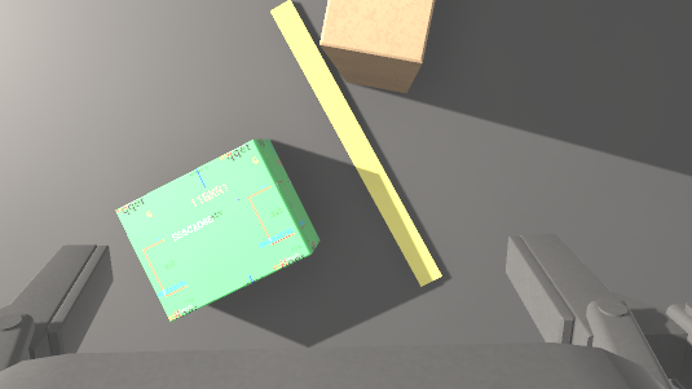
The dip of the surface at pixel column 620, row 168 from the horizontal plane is 0°.
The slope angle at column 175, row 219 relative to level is 0°.
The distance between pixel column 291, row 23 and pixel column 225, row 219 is 0.121 m.
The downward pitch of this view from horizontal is 84°.
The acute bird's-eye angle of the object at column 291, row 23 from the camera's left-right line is 61°.
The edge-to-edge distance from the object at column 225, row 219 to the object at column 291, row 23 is 0.037 m.
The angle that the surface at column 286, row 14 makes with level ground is 0°.
